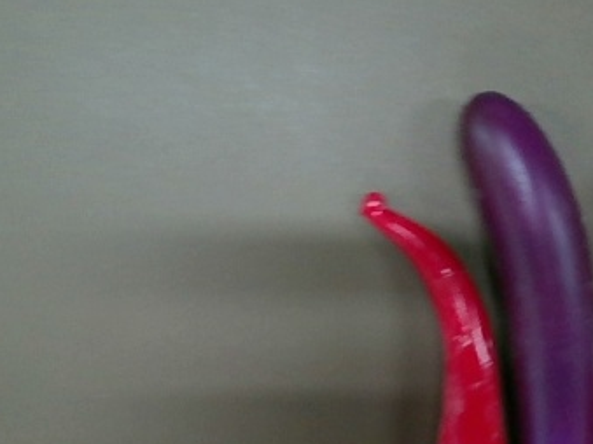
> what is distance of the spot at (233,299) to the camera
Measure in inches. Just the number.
12.6
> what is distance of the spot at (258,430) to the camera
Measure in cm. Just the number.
32.5
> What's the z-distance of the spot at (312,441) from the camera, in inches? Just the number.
12.8
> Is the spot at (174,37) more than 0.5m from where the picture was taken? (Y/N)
N
